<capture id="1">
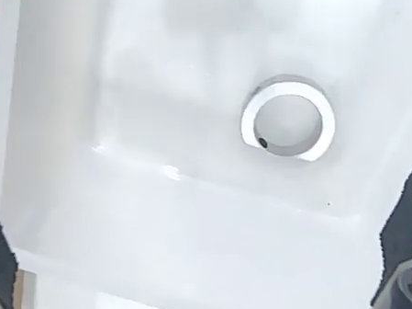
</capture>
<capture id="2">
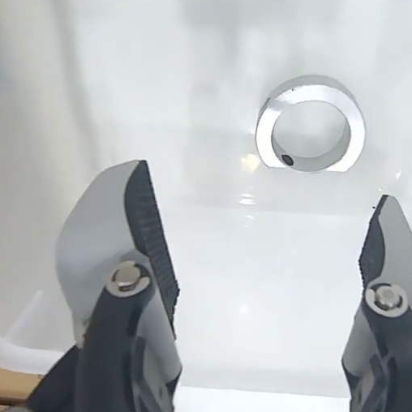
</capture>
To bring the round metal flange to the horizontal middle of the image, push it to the left.
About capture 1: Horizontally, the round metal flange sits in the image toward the right.
